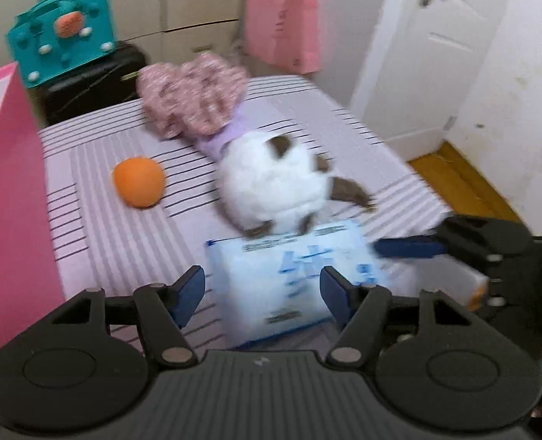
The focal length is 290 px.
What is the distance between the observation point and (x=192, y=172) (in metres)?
0.255

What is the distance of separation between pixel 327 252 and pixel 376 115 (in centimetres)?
88.2

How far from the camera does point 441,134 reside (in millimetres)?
1389

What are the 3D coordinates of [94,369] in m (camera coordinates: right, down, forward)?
(-0.036, 0.032, 0.046)

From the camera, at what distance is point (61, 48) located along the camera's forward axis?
19.71 inches

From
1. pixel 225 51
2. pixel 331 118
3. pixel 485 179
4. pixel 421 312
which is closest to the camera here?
pixel 421 312

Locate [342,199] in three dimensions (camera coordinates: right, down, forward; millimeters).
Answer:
(67, -19, 262)

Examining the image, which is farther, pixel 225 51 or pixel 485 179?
pixel 485 179

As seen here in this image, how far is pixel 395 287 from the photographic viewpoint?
0.707ft

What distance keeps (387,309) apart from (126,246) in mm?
185

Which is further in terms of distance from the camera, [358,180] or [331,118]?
[331,118]

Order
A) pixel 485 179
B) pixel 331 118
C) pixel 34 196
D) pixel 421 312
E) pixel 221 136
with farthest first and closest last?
pixel 485 179 > pixel 331 118 > pixel 221 136 > pixel 34 196 > pixel 421 312

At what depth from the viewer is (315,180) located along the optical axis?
0.200 metres

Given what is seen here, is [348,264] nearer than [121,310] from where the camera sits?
No

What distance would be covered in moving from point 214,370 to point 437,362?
0.159 ft

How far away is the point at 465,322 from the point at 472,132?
5.673 feet

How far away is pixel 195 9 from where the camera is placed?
853 mm

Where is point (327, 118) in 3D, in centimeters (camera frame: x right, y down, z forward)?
(7.4, -13.0, 35.1)

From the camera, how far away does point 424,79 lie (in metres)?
0.897

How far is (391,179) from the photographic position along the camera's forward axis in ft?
0.985

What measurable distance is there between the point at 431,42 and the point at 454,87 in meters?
0.454

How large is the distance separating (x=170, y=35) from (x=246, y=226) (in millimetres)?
1032

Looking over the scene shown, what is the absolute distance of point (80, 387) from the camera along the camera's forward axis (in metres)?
0.039
